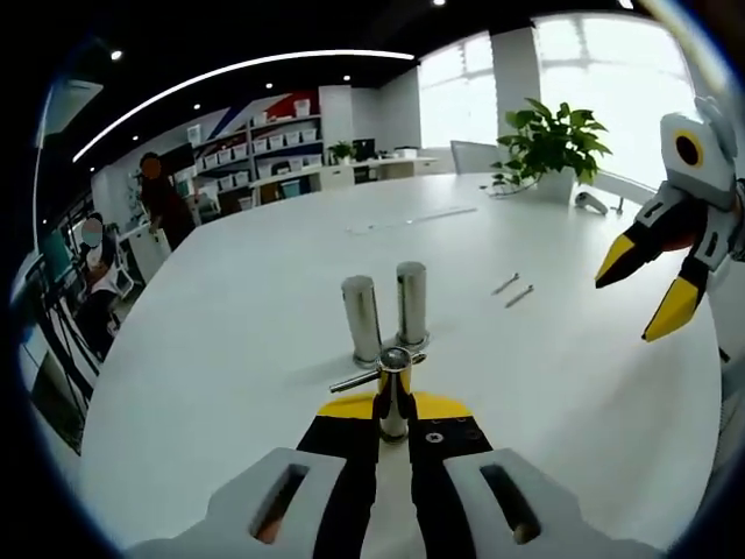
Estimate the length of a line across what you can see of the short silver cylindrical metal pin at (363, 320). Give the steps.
True size ≈ 1.9 cm
Opposite edges: (348, 323), (377, 319)
Size in pixels = √((377 - 348)² + (323 - 319)²) = 29 px
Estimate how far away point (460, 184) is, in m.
0.88
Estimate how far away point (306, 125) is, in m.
4.13
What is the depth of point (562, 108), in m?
0.51
